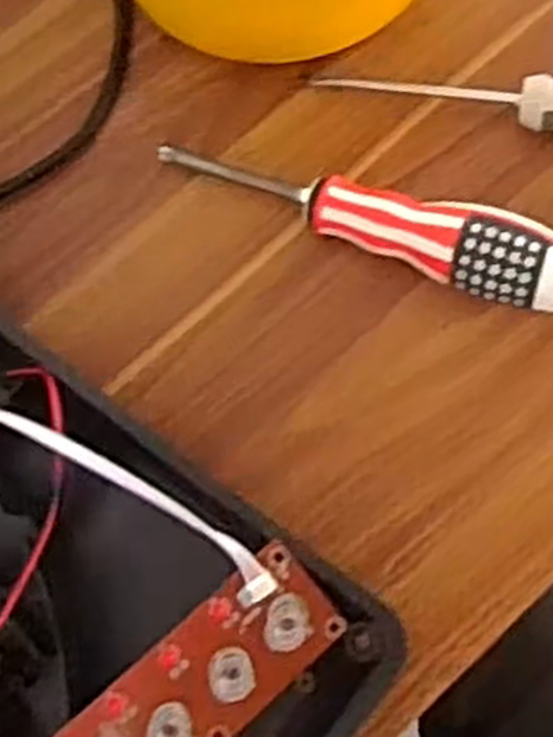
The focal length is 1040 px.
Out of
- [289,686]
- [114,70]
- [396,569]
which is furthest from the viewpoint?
[114,70]

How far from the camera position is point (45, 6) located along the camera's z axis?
1.564 feet

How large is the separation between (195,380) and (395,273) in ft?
0.31

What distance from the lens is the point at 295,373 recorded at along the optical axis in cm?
44.0

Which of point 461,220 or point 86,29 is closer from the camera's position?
point 461,220

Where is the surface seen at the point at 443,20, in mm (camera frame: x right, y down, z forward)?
(76, -158, 455)

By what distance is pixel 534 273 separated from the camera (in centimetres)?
39.3

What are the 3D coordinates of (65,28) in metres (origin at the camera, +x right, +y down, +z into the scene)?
(-0.097, -0.156, 0.473)

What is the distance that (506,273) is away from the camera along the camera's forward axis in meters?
0.40

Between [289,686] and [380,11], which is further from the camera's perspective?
[380,11]

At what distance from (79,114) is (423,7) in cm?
16.3

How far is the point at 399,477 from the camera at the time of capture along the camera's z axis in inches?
16.75

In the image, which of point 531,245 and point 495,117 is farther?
point 495,117

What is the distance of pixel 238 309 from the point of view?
1.465 ft

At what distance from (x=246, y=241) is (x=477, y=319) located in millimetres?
104

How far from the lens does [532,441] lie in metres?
0.42

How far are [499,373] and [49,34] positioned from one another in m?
0.25

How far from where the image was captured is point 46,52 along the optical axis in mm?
472

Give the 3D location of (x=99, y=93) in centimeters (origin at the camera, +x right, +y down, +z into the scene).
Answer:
(-8.0, -12.4, 46.7)

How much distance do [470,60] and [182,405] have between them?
0.20 m

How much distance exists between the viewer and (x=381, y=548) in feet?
1.38

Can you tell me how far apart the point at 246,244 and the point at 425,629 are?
172 millimetres

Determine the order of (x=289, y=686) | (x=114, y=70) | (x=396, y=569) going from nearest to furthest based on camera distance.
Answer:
(x=289, y=686), (x=396, y=569), (x=114, y=70)
